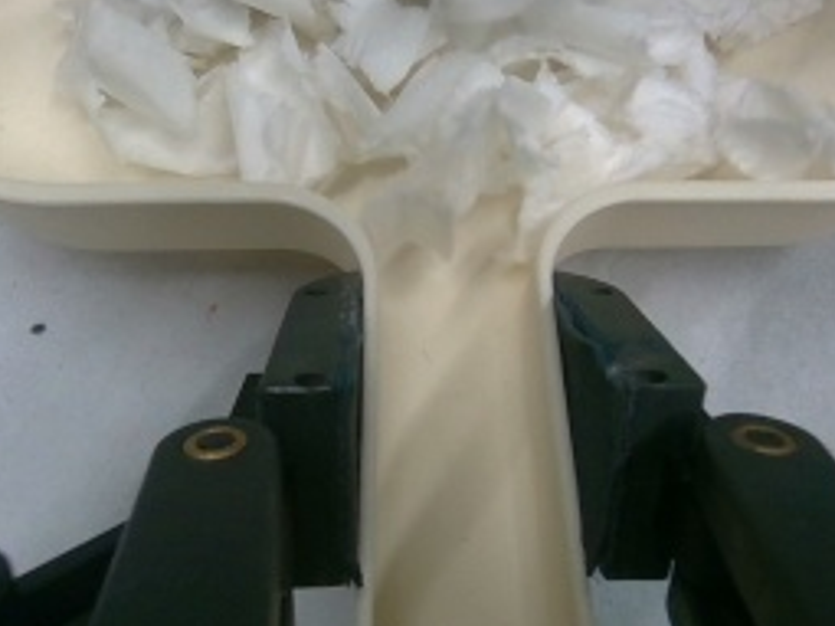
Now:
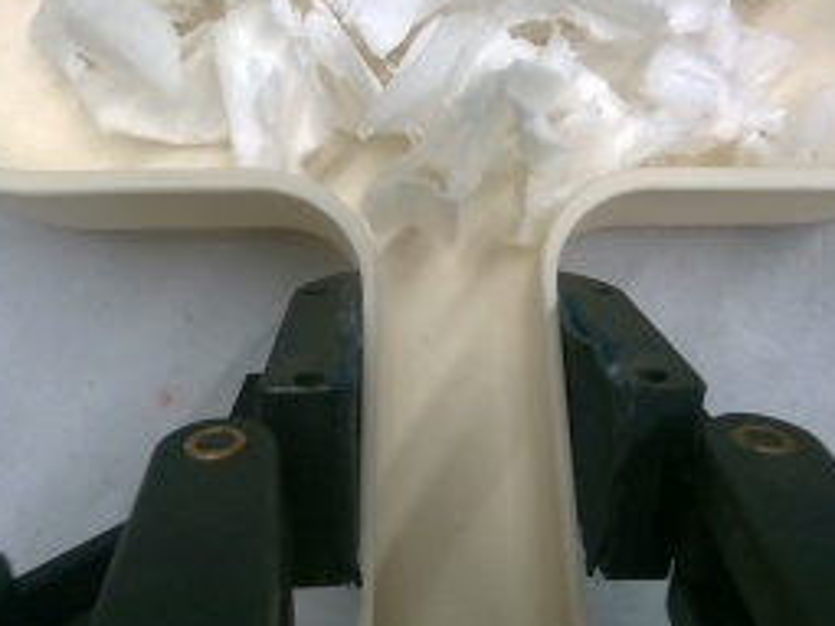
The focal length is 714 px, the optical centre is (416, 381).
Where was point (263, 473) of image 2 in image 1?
on the gripper
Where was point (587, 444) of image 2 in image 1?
on the gripper
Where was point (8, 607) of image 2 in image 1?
on the gripper
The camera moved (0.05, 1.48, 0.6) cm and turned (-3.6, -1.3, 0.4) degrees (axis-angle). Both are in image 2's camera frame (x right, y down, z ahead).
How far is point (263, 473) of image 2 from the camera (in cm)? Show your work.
In image 1: it moves with the camera, so can't triangulate
Depth ≈ 6.7 cm
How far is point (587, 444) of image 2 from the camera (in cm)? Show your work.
In image 1: it moves with the camera, so can't triangulate
Depth ≈ 8.2 cm
